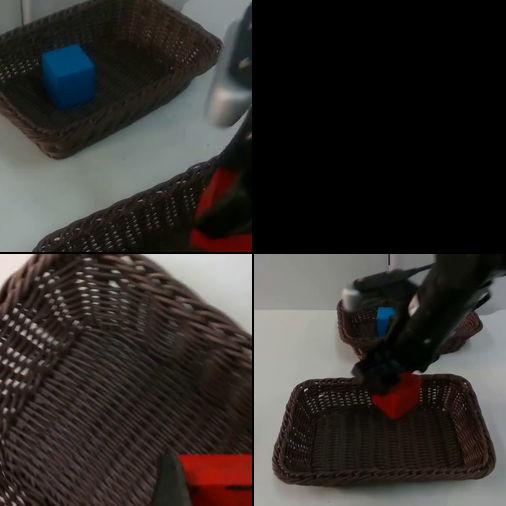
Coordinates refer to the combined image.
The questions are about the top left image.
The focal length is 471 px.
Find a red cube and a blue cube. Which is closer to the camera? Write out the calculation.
Red cube: pixel (226, 237), depth ≈ 37.2 cm
Blue cube: pixel (68, 76), depth ≈ 56.0 cm
Compare the depths: 37.2 < 56.0
Answer: red cube
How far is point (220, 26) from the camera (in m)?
0.746
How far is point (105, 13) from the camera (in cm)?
66.3
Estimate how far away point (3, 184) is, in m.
0.545
